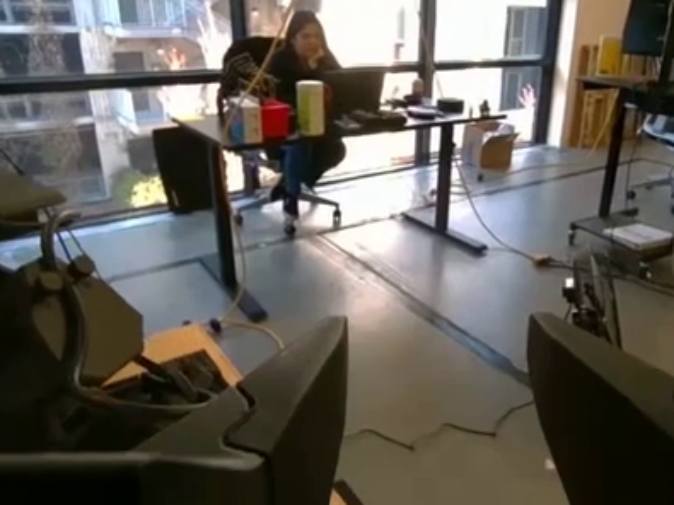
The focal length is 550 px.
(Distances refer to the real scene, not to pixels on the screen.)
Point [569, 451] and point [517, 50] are 222.5 in apart.
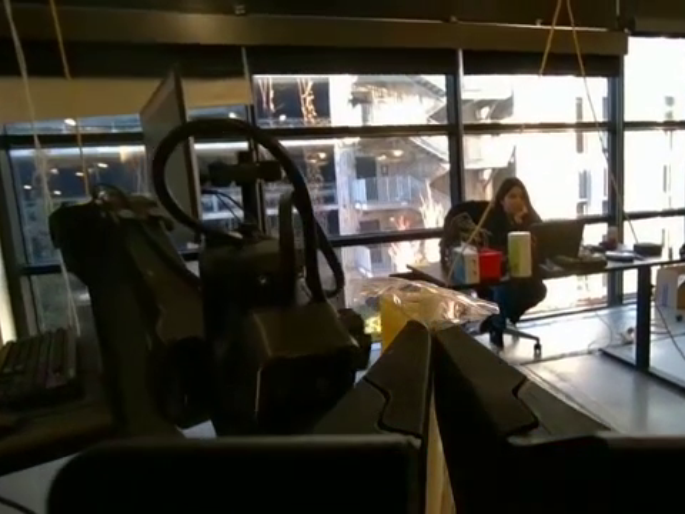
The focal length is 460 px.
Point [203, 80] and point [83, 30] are 28.2 in apart.
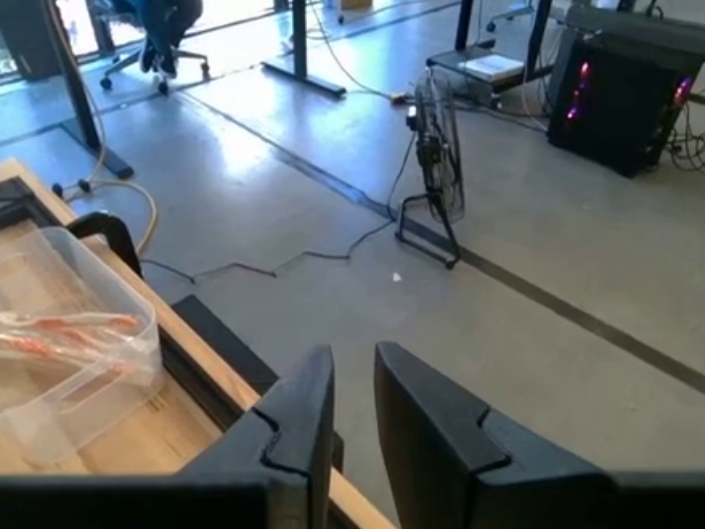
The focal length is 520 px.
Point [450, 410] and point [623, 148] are 109.2 in apart.
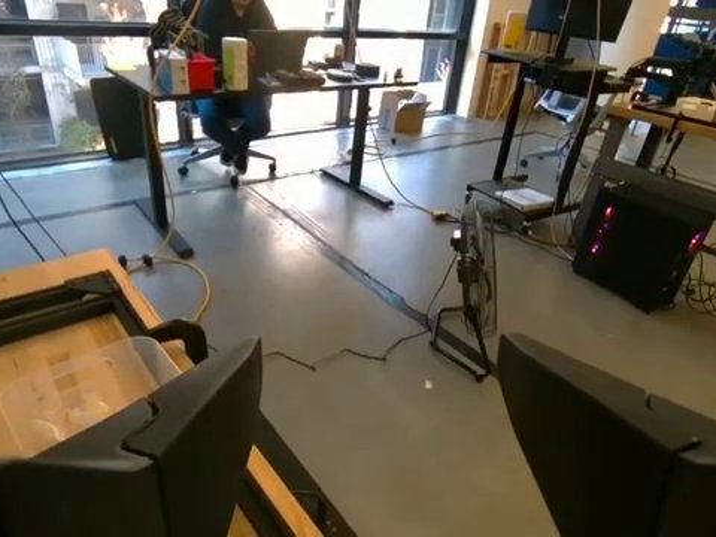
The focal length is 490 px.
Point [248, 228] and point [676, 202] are 86.4 in apart.
